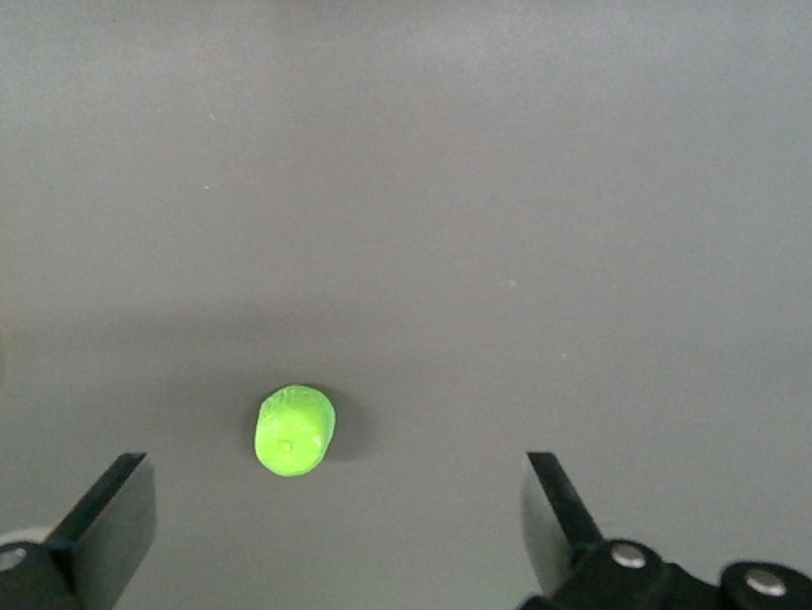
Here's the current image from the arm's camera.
The real-world width of the apple is close to 7.1 centimeters.
